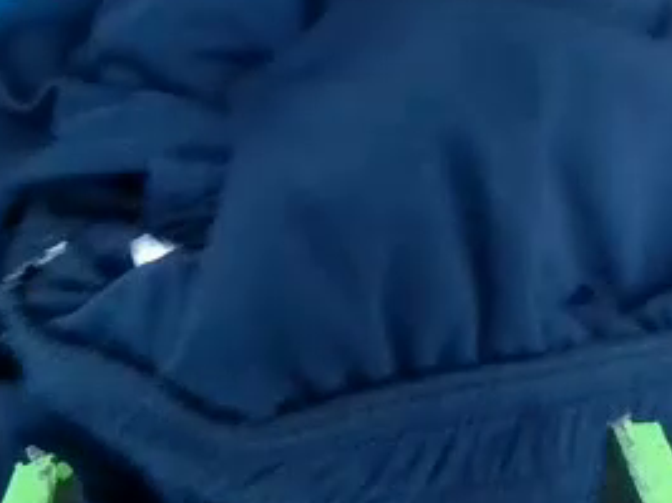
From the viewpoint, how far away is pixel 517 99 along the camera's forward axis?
0.159m

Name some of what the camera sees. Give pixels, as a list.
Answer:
- long dark navy cloth bottoms (391, 220)

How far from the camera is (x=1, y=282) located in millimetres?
191

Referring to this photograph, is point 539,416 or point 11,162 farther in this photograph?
point 11,162

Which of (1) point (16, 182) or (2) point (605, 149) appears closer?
(2) point (605, 149)

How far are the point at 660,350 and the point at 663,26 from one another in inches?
2.86

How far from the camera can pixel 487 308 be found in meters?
0.157

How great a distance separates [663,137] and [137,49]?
11.8 cm

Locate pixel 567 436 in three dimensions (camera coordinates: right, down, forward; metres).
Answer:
(0.041, 0.033, 0.159)

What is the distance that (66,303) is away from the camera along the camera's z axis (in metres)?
0.175

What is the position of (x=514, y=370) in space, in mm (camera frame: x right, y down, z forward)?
(31, 20, 155)

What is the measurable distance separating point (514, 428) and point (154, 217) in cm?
7.9

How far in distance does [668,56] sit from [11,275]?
0.144 m

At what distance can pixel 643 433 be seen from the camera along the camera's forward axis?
12.6 cm

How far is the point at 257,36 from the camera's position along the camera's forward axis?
0.205m

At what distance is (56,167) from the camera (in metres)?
0.189

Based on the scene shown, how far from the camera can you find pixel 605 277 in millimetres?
167
